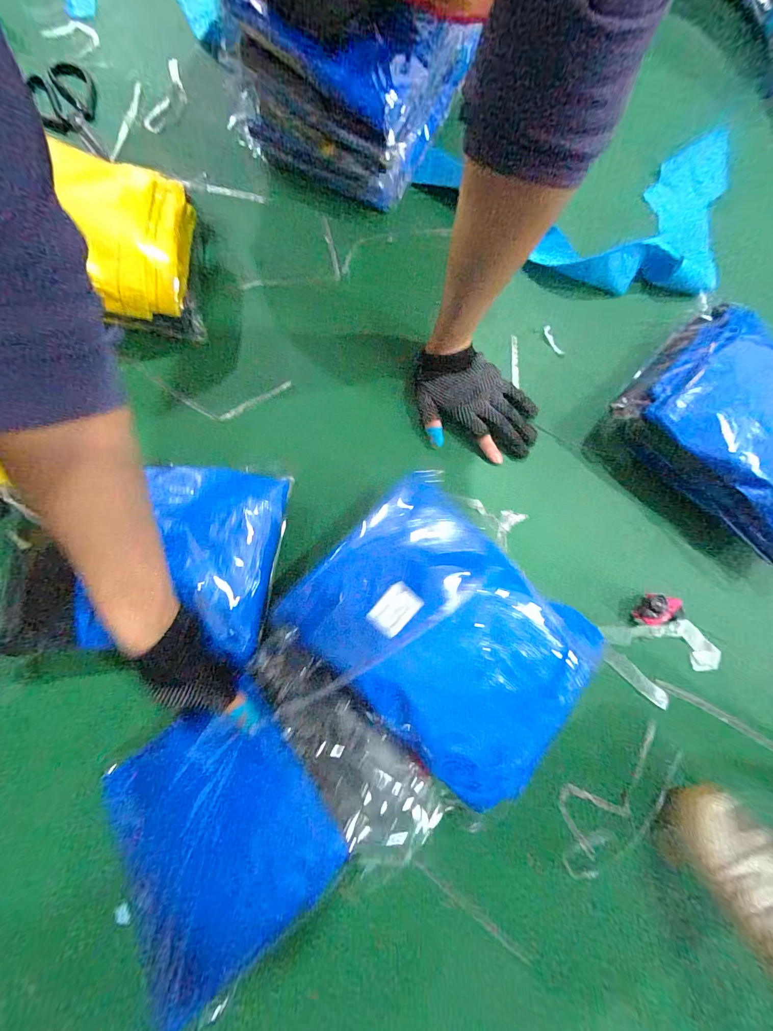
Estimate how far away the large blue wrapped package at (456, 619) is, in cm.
37.9
